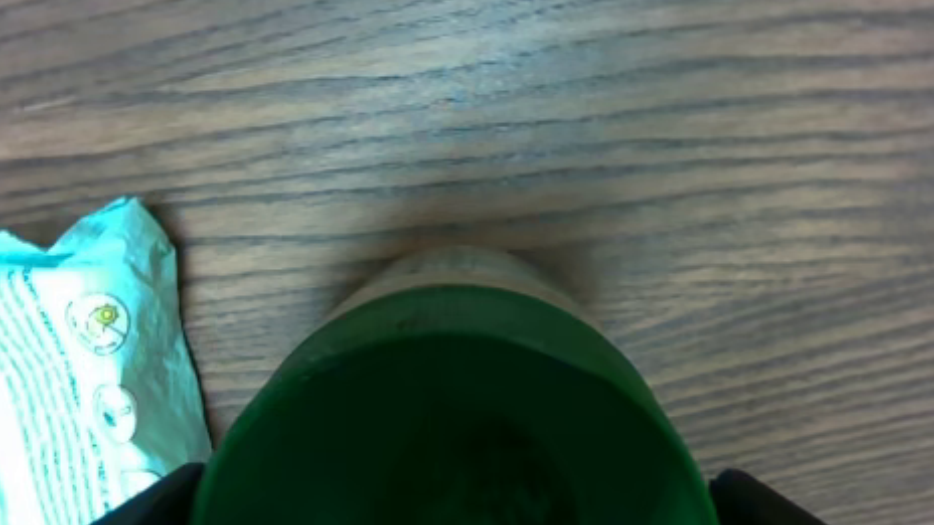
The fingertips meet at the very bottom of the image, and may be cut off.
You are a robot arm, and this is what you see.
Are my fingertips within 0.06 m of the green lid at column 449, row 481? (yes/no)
Yes
